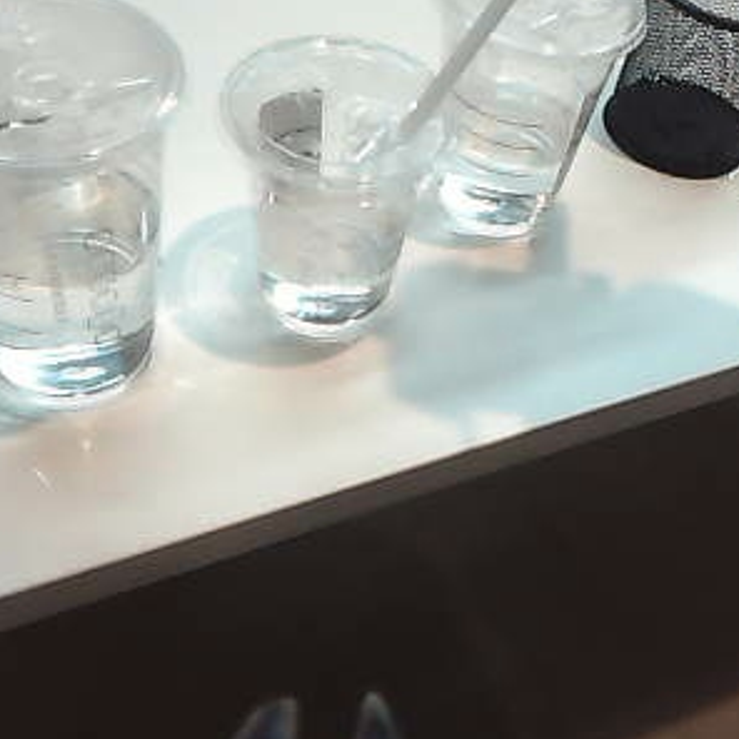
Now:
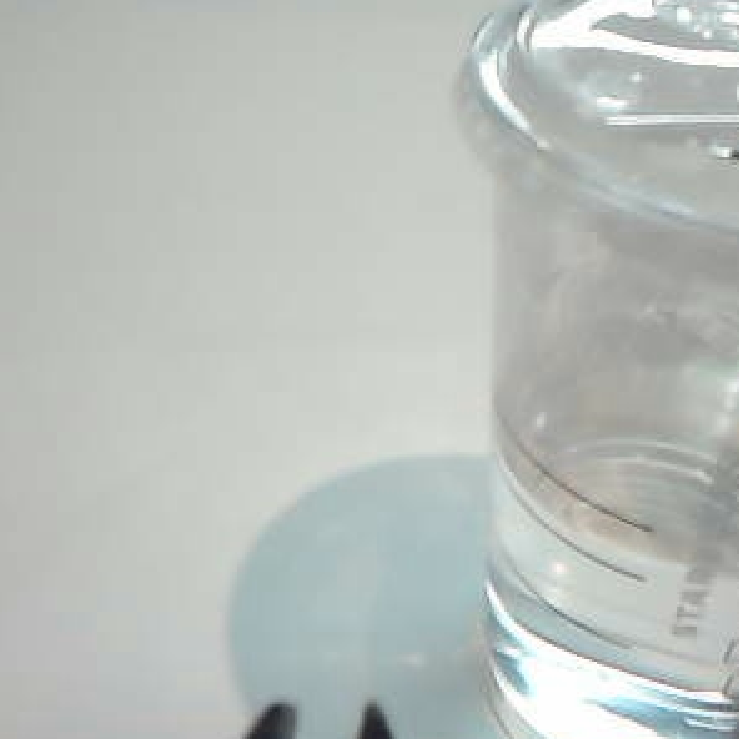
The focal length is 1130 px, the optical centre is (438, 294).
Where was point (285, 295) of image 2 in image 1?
out of view
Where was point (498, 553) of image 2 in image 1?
out of view
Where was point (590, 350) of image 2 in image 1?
out of view
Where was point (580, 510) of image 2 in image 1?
out of view
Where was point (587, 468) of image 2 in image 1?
out of view
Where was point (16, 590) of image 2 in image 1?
out of view
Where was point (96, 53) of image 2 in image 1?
out of view
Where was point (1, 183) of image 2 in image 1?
out of view
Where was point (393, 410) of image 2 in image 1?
out of view
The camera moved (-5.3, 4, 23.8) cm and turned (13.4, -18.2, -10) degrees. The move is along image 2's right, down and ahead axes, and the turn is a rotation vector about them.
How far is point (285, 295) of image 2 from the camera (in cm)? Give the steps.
In image 1: out of view, so can't triangulate
Estimated depth ≈ 36.7 cm
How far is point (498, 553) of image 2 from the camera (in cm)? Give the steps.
In image 1: out of view, so can't triangulate
Estimated depth ≈ 22.1 cm
